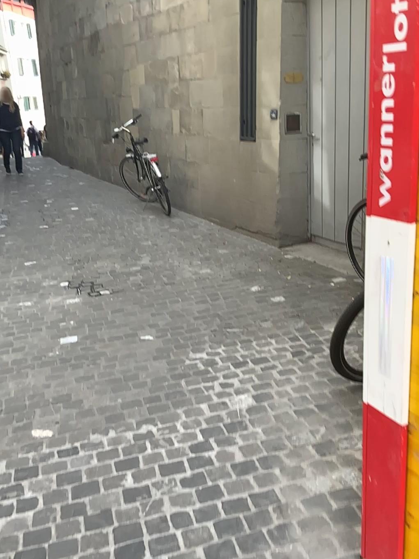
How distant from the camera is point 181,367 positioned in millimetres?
3612

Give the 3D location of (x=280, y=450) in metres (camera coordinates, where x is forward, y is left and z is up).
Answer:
(2.69, -0.29, -0.71)

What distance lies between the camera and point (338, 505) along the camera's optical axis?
2.30 meters

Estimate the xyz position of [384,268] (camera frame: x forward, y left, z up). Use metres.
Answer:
(1.53, -0.41, 0.03)

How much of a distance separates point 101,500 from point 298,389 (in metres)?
1.17

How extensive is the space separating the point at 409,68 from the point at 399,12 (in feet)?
0.37

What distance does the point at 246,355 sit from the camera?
3.70 metres

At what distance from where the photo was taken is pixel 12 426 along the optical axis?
10.3ft

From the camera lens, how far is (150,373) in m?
3.57

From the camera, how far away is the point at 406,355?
1.52 meters

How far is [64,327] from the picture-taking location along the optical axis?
445cm

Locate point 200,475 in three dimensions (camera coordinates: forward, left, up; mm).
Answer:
(2570, 38, -777)

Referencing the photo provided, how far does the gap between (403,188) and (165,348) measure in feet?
8.72

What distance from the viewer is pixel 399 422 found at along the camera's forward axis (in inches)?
61.8

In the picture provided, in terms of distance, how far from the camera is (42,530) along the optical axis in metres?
2.34
